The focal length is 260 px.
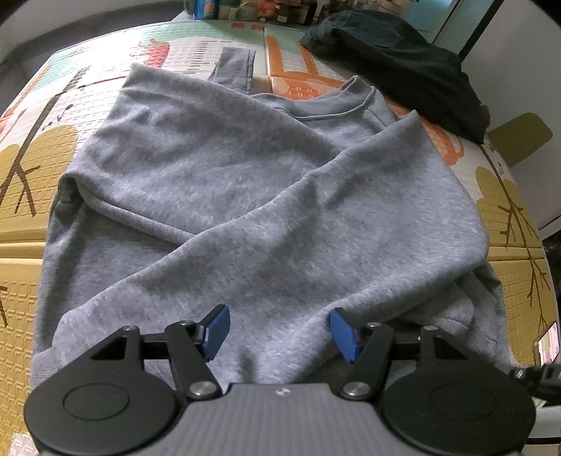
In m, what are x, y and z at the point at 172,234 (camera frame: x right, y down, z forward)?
(-0.086, -0.008, 0.197)

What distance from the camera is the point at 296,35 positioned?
0.460 meters

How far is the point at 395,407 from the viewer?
0.048 m

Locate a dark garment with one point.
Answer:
(404,65)

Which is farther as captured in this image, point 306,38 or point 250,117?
point 306,38

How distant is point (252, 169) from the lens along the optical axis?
24.3 centimetres

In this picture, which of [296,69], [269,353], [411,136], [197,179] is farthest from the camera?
[296,69]

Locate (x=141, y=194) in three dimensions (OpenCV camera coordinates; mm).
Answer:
(-121, -44, 203)

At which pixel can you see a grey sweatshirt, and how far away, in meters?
(245, 197), 0.230 meters

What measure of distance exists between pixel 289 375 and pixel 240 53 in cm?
37.8

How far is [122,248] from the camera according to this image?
18.7 cm

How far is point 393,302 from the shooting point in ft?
0.568

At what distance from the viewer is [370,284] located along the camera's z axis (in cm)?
20.4

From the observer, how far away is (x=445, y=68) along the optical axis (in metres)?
0.348

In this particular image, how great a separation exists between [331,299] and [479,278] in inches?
7.39

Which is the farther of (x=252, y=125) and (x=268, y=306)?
(x=252, y=125)

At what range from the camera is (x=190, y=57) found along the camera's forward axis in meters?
0.347

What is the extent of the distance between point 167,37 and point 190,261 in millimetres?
511

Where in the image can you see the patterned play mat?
(21, 274)

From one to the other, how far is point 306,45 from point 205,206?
44.1 cm
